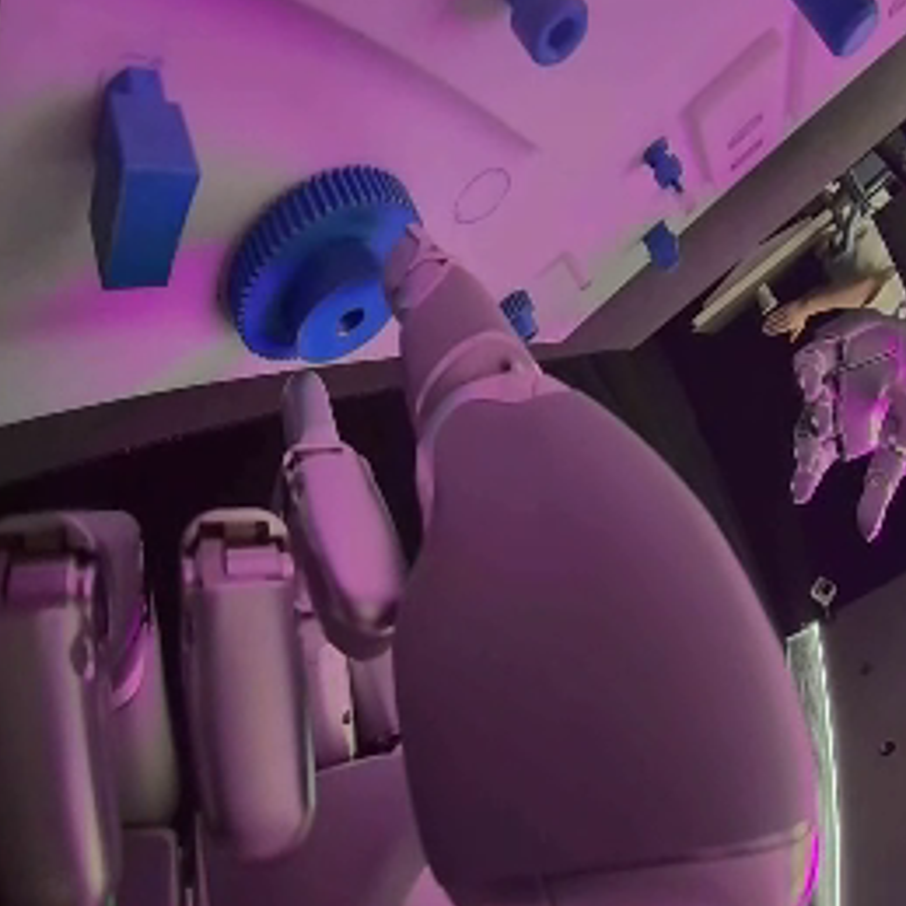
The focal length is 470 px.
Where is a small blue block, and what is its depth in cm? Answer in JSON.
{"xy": [141, 183], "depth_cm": 5.8}
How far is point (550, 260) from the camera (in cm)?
23.9
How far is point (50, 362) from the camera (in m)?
0.105
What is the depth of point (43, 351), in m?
0.100
